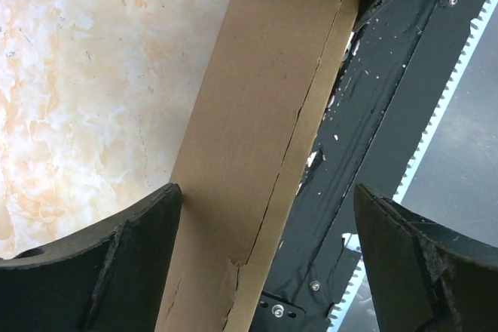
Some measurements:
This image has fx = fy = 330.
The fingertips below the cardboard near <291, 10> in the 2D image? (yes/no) Yes.
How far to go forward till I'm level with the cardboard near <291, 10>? 1.9 inches from the fingertips.
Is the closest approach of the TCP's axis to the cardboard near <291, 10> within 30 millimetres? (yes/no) no
